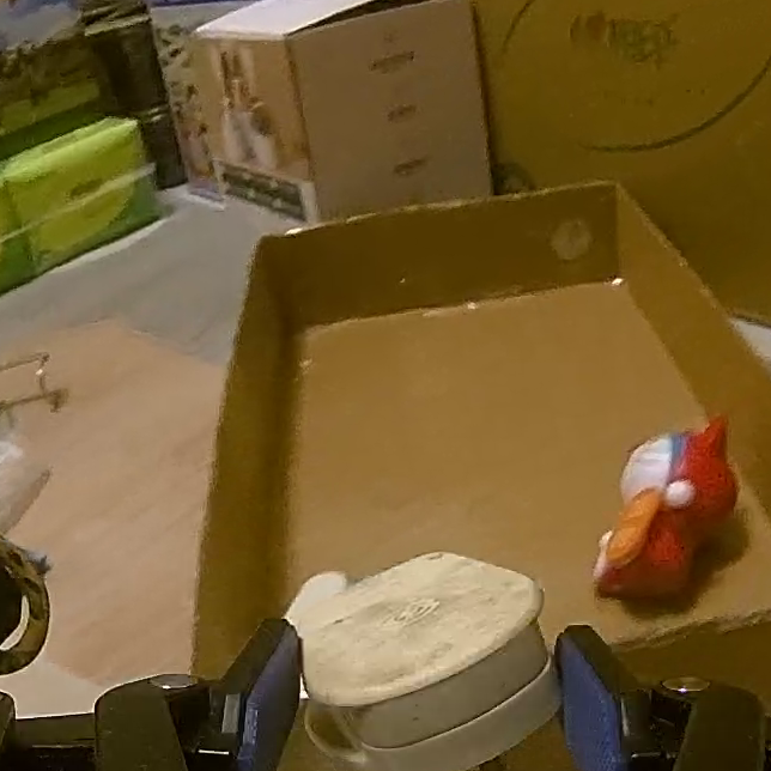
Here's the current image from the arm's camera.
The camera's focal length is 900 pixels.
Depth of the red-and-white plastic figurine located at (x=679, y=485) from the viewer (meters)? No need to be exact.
About 0.31 m.
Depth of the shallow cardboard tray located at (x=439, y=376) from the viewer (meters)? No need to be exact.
About 0.48 m.
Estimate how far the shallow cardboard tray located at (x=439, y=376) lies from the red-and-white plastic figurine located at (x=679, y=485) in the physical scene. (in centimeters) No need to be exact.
The distance is about 19 cm.
